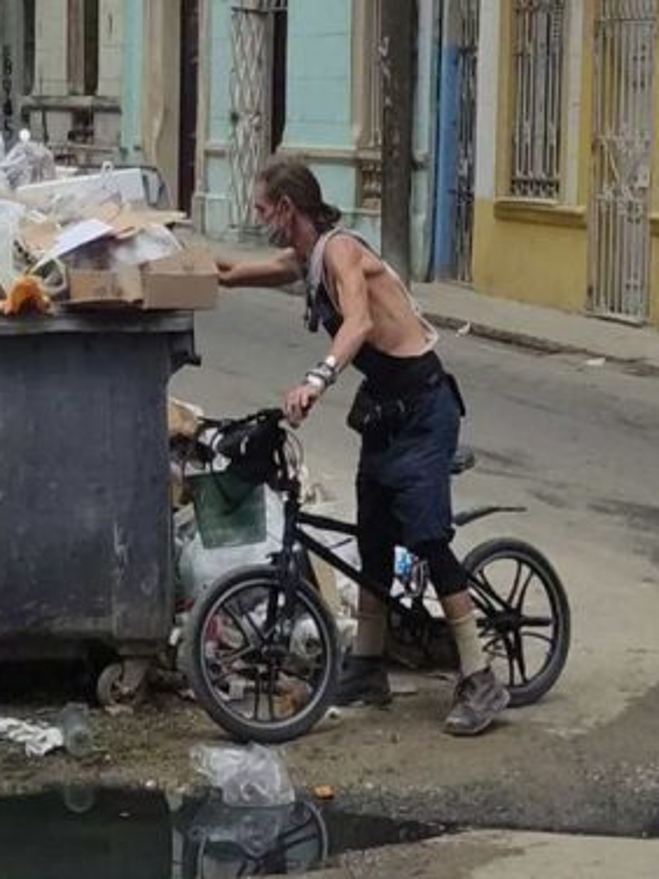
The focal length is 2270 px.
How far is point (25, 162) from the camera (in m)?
7.453
